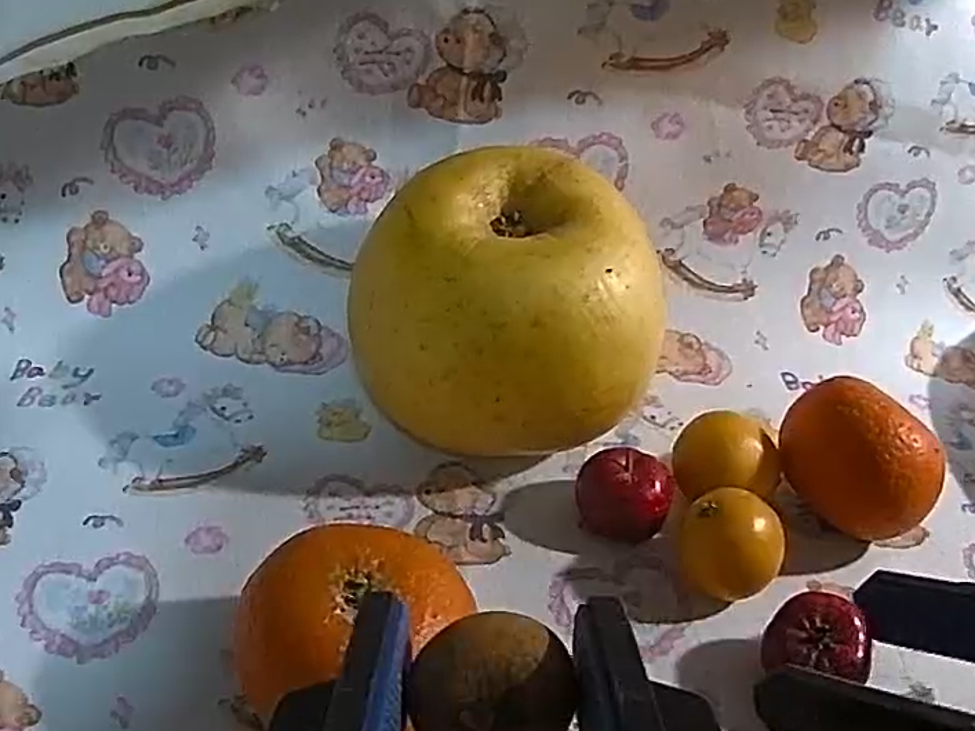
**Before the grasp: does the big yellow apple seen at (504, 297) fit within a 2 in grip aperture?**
no

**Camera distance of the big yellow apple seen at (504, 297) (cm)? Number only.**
19.4

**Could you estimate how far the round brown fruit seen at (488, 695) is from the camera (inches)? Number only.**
4.3

